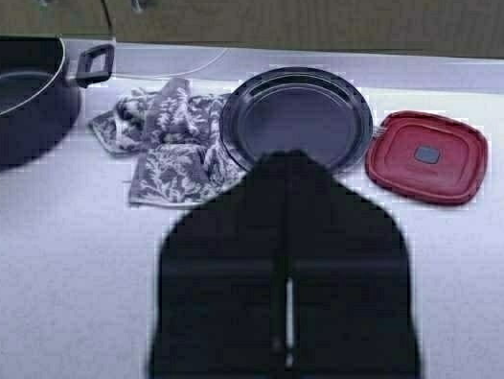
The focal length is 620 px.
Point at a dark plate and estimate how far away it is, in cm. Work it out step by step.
Location: (296, 119)
Edges: (220, 116), (372, 119)
Size in the image = √((372 − 220)² + (119 − 116)²) = 152 px
Actual size ≈ 21.3 cm
Distance from the camera = focal length × actual size / size in the image = 620 × 21.3 / 152 = 86.9 cm
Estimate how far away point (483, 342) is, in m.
0.66
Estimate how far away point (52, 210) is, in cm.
78.6
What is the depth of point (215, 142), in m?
0.82
